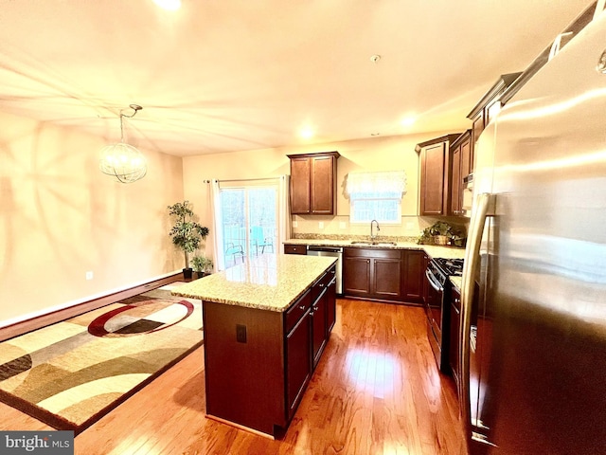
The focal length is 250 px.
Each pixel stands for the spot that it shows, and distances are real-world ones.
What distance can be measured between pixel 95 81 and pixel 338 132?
3037 mm

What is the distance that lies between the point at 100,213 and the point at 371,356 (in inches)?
183

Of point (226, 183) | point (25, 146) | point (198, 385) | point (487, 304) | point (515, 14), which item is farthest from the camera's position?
point (226, 183)

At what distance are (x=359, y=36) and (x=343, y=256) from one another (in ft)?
9.48

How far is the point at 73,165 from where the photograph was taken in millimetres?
3805

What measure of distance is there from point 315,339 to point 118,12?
2734 millimetres

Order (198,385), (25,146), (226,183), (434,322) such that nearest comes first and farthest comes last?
(198,385), (434,322), (25,146), (226,183)

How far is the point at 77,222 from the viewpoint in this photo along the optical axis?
3869 mm

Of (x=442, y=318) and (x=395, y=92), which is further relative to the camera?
(x=395, y=92)

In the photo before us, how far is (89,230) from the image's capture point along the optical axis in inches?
159

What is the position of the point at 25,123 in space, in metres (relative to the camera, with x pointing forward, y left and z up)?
(3.29, 3.64, 1.36)

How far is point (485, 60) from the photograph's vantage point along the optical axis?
2.06 metres

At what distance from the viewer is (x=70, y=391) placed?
6.51 feet

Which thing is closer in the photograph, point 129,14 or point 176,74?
point 129,14

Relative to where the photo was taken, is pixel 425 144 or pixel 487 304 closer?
pixel 487 304

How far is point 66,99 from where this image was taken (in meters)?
2.74

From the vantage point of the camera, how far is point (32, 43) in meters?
1.83

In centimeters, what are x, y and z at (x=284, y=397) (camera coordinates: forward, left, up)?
(156, 12, -106)

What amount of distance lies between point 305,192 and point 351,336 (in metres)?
2.56

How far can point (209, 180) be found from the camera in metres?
5.46

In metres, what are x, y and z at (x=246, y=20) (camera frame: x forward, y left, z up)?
(1.64, 0.37, 1.35)

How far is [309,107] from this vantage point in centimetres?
304

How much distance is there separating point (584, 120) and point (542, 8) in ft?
6.38
